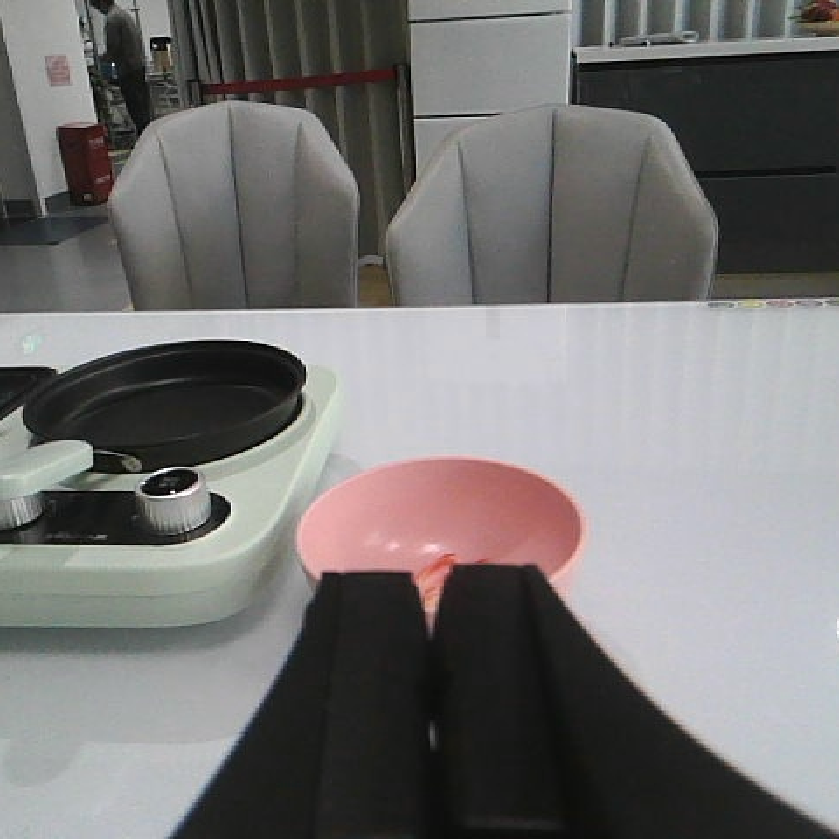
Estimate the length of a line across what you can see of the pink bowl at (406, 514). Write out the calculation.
Actual size: about 12.9 cm
Edges: (298, 534), (584, 534)
Apparent size = 584 - 298 = 286 px
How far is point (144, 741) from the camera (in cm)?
36.3
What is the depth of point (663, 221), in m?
1.23
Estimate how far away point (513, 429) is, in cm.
62.7
